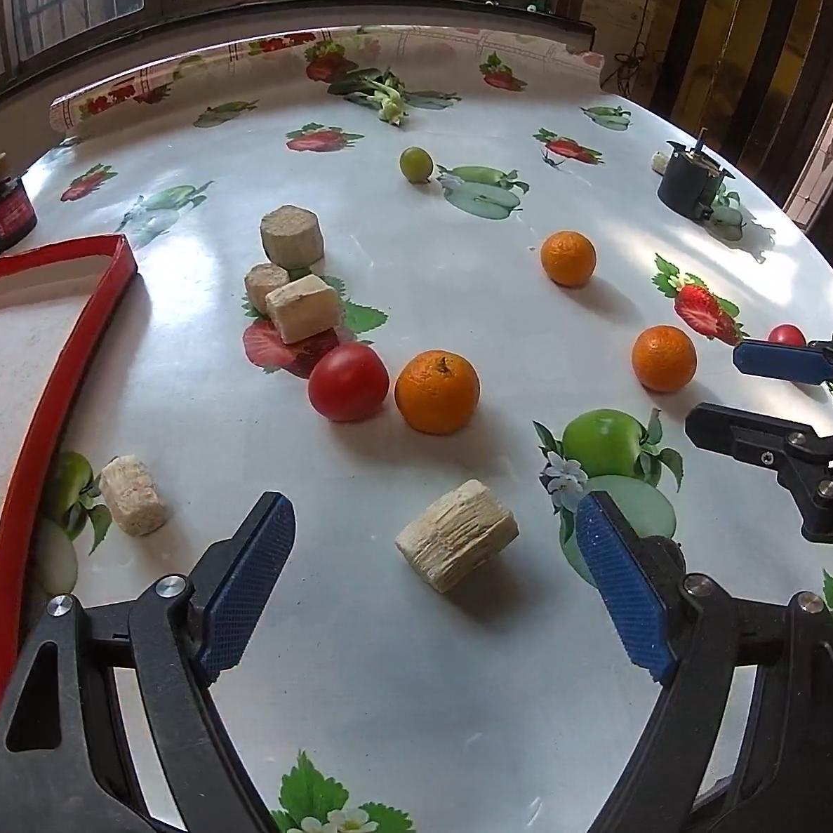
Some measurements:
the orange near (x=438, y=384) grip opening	1.3 inches
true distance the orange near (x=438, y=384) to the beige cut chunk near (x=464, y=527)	2.2 inches
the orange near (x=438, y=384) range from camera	6.6 inches
